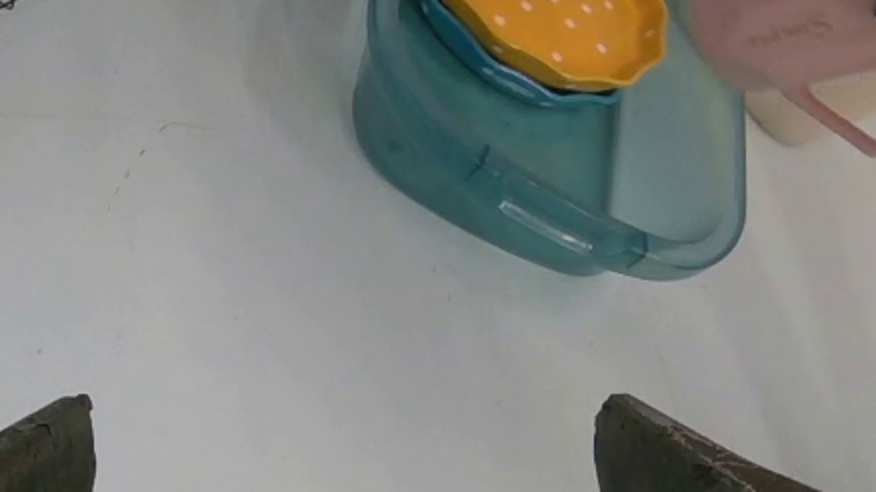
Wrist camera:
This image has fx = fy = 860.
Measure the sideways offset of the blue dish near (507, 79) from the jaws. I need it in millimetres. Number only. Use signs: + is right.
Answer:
+101
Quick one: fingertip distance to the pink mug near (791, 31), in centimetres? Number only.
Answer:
29.6
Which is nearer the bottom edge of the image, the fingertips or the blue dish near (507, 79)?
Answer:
the fingertips
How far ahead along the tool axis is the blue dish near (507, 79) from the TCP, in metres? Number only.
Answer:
0.383
